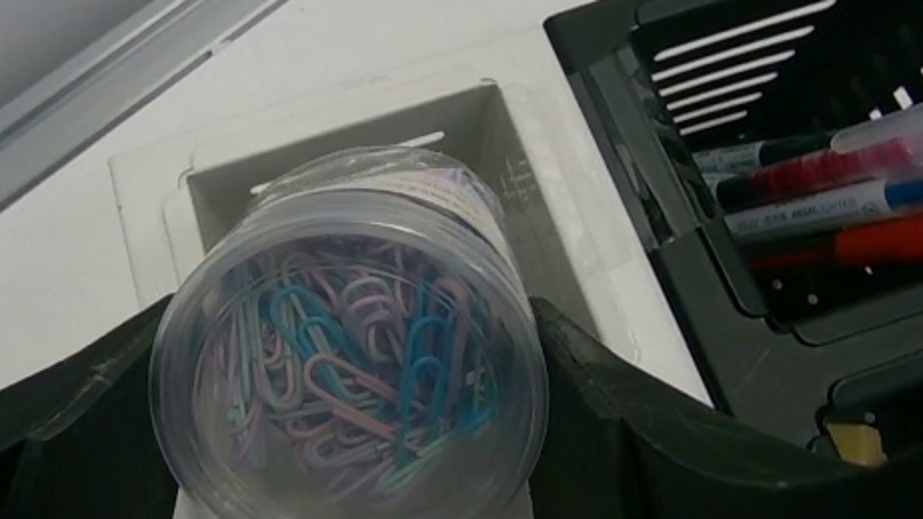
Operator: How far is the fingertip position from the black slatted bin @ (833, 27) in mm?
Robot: 159 mm
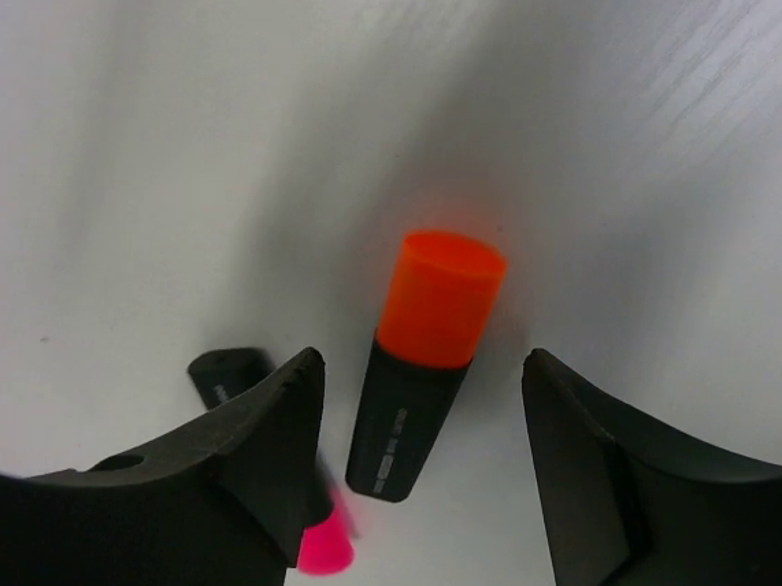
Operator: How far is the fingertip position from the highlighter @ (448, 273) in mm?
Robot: 37 mm
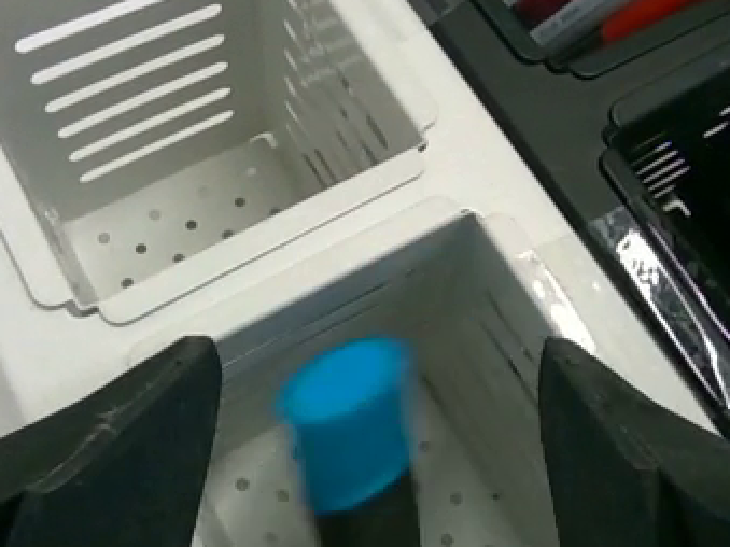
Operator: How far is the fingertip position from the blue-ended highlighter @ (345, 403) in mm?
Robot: 10 mm
